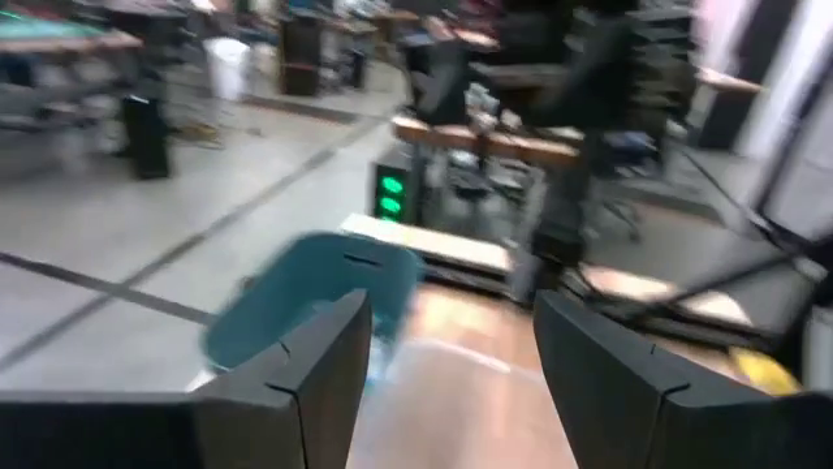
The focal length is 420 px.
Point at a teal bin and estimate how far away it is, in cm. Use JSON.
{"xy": [331, 265], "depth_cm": 62.2}
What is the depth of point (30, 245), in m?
2.150
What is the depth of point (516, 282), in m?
0.715
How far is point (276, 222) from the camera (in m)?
2.652
